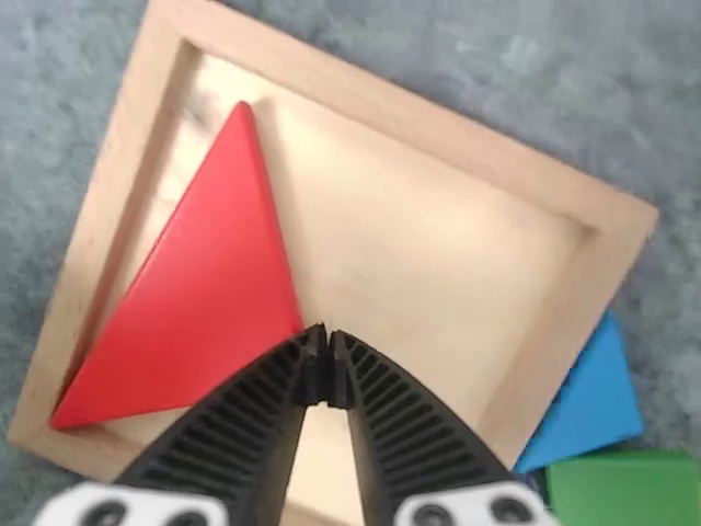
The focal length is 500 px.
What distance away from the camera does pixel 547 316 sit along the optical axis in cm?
12.4

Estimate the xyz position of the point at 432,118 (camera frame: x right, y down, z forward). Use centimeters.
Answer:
(2.0, -3.1, 11.3)

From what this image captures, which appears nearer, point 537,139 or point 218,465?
point 218,465

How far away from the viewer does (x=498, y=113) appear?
11.8 cm

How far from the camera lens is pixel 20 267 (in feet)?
0.442

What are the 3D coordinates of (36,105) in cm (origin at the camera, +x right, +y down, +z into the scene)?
(-8.0, -3.9, 13.0)

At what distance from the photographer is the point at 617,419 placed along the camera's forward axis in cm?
12.4

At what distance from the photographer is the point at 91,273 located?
0.128 meters

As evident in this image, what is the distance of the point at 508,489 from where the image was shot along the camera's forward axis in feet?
0.247

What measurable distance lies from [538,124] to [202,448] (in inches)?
3.96

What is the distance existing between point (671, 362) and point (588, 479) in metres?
0.037

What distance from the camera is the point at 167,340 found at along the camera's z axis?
13.1 cm

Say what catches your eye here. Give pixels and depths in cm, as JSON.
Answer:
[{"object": "square wooden tray", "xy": [390, 104], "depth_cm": 11.3}]

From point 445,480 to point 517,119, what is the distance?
82 millimetres

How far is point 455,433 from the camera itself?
3.51 inches

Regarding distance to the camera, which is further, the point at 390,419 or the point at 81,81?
the point at 81,81

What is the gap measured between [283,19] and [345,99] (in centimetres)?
2.5
